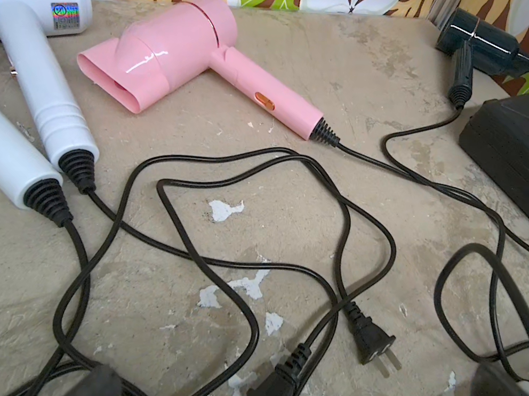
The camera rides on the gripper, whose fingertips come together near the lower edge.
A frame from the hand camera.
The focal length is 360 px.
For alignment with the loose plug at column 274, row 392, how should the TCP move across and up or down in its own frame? Left 1.4 cm, down 11.5 cm
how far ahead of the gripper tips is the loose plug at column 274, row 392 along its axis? 7.8 cm
